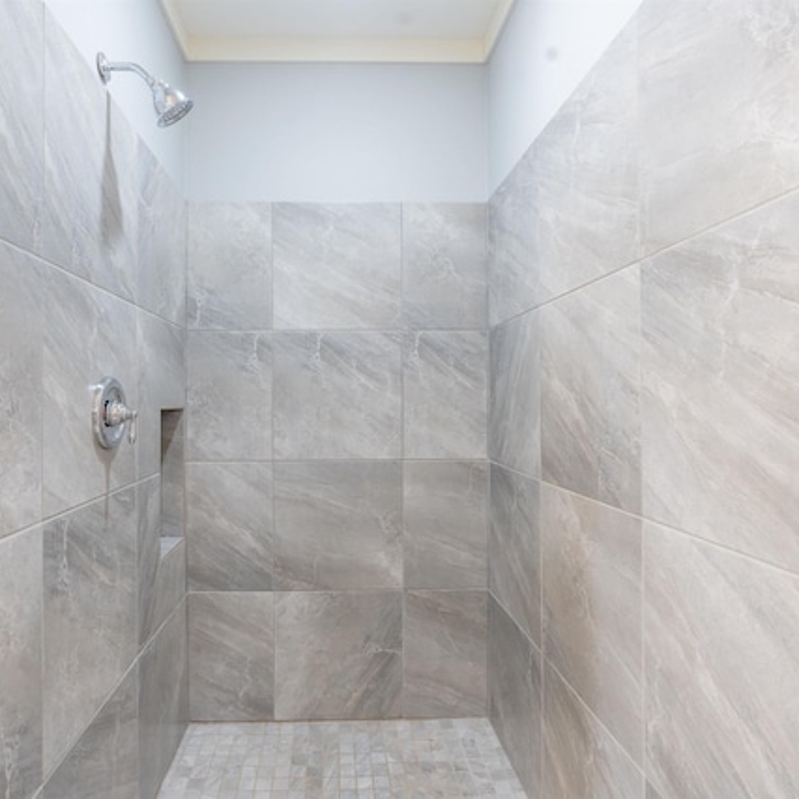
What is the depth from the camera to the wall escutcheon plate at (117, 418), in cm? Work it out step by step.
Edges: (110, 377), (113, 449)
Actual size across the view: about 15.8 cm
Apparent size = sqrt((113 - 110)^2 + (449 - 377)^2) = 72 px
Focal length: about 650 px
Distance = focal length * actual size / apparent size = 650 * 15.8 / 72 = 142.6 cm
